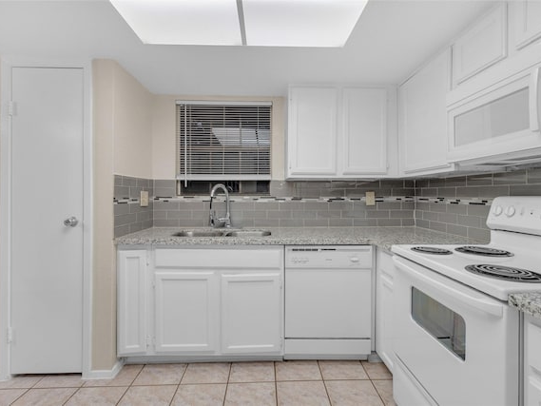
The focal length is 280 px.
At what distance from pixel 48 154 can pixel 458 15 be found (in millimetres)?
2561

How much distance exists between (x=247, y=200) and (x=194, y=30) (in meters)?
1.42

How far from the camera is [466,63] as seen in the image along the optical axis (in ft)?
4.82

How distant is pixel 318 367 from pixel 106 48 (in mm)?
2543

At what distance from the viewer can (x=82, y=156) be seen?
185 cm

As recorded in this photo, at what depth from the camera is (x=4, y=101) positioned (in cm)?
182

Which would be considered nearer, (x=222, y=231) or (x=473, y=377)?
(x=473, y=377)

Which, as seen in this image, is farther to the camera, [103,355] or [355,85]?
[355,85]

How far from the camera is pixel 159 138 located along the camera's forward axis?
8.49ft

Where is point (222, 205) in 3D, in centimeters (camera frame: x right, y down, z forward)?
(-45, 3, 260)

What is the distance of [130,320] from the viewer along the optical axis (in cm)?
192

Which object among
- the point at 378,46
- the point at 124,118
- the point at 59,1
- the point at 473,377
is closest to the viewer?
the point at 473,377

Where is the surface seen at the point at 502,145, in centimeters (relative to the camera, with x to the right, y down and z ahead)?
(100, -25, 119)

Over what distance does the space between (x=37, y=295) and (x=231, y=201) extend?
1546 millimetres

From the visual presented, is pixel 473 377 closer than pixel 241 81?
Yes

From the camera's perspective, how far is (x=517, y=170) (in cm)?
158

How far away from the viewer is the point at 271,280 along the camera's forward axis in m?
1.95

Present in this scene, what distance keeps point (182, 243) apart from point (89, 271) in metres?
0.63

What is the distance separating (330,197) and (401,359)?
57.1 inches

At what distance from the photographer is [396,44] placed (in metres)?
1.67

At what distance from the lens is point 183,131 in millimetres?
2609

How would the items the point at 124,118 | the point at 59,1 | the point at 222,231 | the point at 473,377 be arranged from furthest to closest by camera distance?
the point at 222,231, the point at 124,118, the point at 59,1, the point at 473,377

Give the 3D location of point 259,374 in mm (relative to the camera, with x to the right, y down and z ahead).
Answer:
(-77, 1167, 1878)
